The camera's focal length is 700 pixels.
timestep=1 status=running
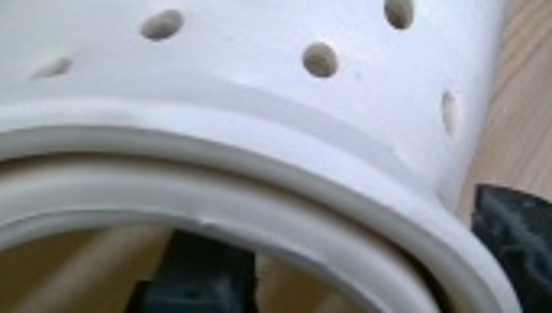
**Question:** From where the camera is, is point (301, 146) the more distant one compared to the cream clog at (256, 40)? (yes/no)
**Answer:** No

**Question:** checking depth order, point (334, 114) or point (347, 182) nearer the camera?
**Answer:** Between point (334, 114) and point (347, 182), the one more in the foreground is point (347, 182).

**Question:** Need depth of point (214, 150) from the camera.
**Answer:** Point (214, 150) lies at roughly 2.8 inches from the camera.

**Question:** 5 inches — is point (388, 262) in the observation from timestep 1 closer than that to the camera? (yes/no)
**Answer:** Yes

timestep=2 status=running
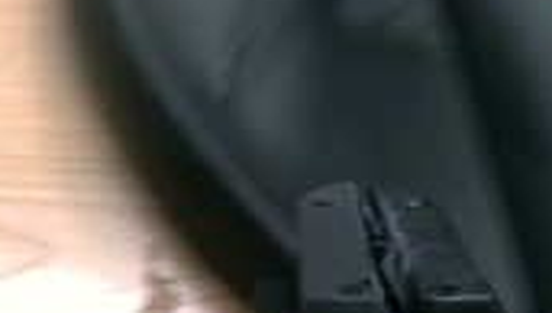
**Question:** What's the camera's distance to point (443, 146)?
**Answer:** The depth of point (443, 146) is 6.6 inches.

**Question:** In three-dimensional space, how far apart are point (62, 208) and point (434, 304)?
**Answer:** distance from point (62, 208) to point (434, 304) is roughly 3.6 inches

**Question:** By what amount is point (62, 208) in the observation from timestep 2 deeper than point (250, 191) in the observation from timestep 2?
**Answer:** The range offset of point (62, 208) in the observation from timestep 2 beyond point (250, 191) in the observation from timestep 2 is 0.9 inches.

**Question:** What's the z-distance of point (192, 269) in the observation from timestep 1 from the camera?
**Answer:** The distance from the camera to point (192, 269) in the observation from timestep 1 comes out to 3.0 inches.

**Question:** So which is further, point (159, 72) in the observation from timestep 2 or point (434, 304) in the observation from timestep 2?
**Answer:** Measured from the camera, the farther of point (159, 72) in the observation from timestep 2 and point (434, 304) in the observation from timestep 2 is point (159, 72) in the observation from timestep 2.

